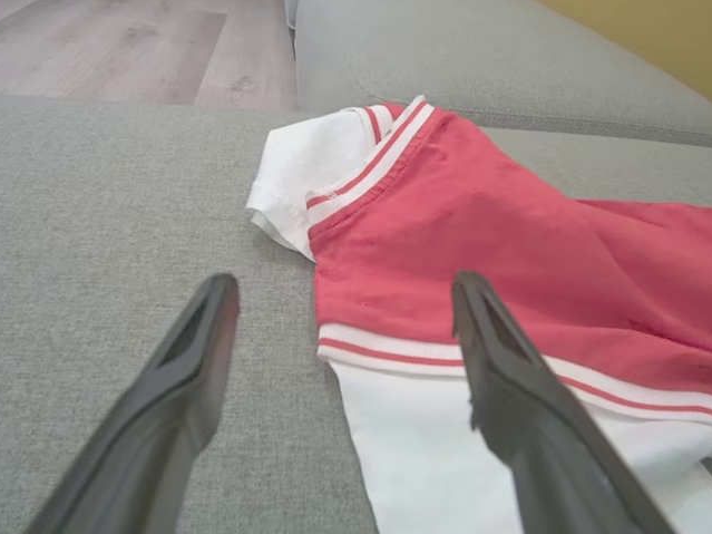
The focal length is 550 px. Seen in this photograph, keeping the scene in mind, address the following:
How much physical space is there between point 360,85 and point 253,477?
22.19 inches

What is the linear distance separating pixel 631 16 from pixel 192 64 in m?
1.195

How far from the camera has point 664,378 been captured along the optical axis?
21.4 centimetres

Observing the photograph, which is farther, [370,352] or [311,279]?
[311,279]

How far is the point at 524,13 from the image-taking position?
3.309 ft

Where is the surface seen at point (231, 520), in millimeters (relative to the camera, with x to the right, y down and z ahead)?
(-38, 77, 167)

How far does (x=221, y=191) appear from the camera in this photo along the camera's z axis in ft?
0.994

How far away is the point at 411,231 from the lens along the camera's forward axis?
0.253 meters

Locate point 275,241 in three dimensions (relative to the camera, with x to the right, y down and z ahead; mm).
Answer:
(-39, -13, 266)

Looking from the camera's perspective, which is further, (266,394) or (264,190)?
(264,190)

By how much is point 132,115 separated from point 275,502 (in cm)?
31.8

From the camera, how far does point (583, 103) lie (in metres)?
0.664

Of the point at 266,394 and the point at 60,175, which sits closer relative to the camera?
the point at 266,394

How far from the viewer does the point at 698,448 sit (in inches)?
7.62

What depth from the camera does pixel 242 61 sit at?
67.07 inches

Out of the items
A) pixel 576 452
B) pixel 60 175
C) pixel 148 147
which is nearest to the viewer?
pixel 576 452

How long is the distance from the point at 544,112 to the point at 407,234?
1.545 ft

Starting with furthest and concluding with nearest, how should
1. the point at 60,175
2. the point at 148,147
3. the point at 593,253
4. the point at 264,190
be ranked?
the point at 148,147, the point at 60,175, the point at 264,190, the point at 593,253

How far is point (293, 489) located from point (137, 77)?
5.087ft

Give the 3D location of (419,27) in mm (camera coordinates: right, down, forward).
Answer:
(94, -352, 785)

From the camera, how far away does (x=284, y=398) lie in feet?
0.660

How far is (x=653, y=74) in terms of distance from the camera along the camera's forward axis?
801 mm

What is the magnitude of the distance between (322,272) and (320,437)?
0.076m
